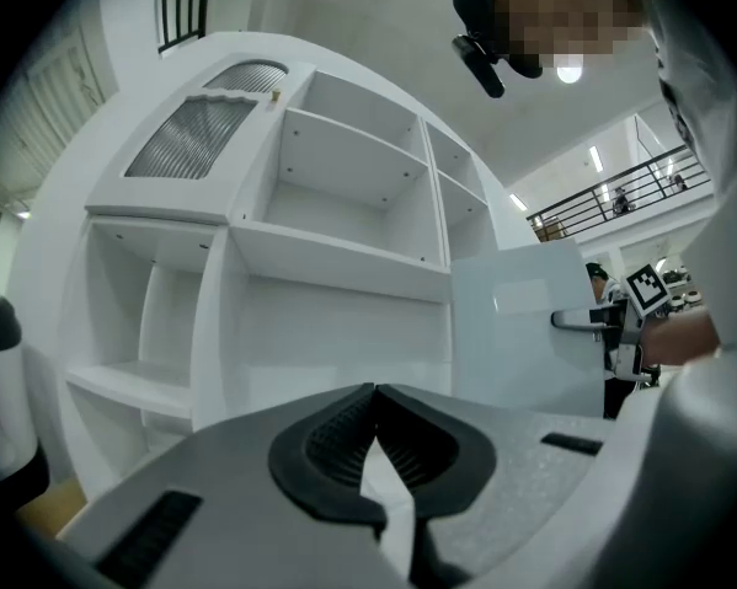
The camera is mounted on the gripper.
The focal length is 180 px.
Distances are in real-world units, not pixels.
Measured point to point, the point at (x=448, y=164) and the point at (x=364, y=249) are 74.1 centimeters apart.
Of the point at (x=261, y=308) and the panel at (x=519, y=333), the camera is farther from the point at (x=261, y=308).
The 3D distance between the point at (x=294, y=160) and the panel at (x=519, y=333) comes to 64.4 centimeters.
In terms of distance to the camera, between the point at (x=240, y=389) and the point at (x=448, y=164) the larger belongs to the point at (x=448, y=164).
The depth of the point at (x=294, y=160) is 43.0 centimeters.
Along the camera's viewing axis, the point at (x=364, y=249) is 30.0 centimeters out.
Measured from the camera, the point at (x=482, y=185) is 58.6 centimeters away.
